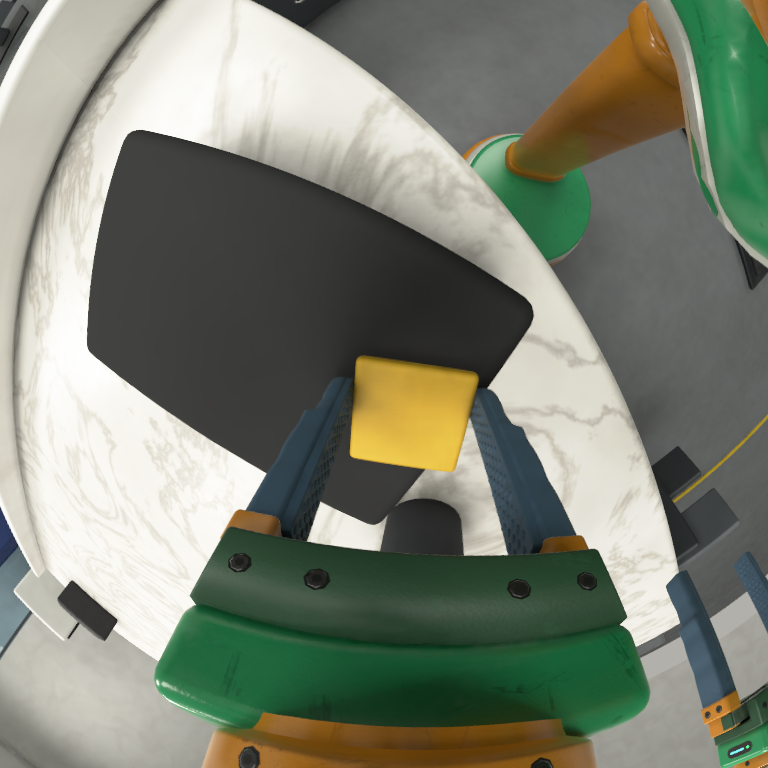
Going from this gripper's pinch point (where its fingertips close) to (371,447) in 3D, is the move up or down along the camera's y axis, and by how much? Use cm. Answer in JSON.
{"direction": "down", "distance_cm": 2.7}

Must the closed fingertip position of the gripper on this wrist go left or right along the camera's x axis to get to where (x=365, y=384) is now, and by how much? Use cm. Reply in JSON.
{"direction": "left", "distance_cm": 2.4}

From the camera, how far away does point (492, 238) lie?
0.220 m

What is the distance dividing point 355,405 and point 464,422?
5.6cm

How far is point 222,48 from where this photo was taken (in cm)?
16.3

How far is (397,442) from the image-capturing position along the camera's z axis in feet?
0.566

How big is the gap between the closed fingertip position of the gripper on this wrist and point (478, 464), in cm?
16.9

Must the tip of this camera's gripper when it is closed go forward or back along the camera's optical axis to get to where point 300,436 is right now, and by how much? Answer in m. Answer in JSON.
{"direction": "back", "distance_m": 0.055}

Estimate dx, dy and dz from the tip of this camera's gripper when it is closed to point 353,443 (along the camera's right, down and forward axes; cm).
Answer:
(-3.1, 2.5, 0.9)

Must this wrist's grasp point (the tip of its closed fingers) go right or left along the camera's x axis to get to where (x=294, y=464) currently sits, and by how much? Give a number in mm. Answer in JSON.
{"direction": "left", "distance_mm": 42}

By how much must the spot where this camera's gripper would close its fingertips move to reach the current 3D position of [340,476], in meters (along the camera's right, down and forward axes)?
(-0.042, 0.050, 0.032)

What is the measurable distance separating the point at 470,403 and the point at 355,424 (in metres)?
0.060

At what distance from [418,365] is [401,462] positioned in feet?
0.185

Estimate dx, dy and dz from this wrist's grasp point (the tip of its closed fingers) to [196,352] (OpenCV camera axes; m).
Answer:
(-0.128, -0.026, 0.010)

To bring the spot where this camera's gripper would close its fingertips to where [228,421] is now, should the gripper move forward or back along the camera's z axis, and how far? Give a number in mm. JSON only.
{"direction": "forward", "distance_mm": 27}

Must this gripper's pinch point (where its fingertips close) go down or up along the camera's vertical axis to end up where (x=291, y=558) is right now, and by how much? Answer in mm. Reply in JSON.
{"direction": "down", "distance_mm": 26}

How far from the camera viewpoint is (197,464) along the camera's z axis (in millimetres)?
359

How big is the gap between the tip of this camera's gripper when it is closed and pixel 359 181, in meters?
0.168

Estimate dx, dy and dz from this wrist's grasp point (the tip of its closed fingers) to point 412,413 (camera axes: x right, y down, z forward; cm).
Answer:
(-0.1, 0.8, -0.3)

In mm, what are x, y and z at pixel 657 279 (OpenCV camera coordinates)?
(986, -377, 868)
